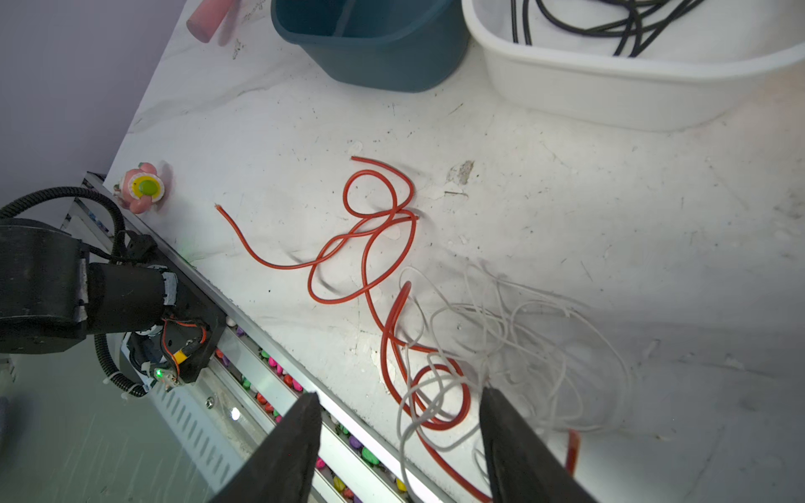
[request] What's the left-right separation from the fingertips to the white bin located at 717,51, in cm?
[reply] 19 cm to the right.
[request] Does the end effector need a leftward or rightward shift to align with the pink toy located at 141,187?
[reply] Left.
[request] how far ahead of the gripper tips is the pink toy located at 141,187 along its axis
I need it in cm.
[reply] 26 cm.
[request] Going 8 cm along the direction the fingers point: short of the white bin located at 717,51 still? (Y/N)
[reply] Y.
